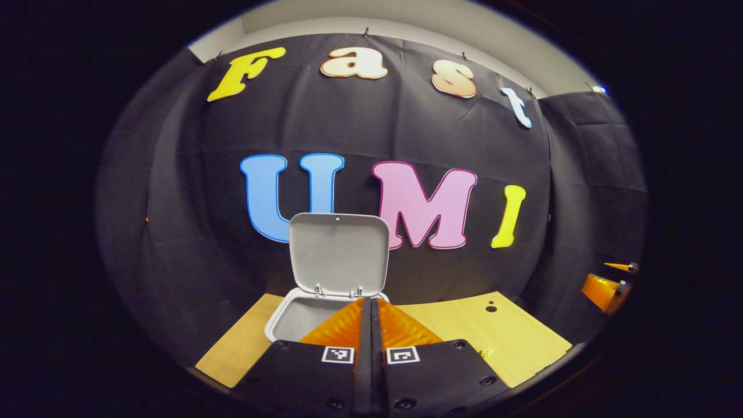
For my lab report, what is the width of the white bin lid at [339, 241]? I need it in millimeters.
194 millimeters
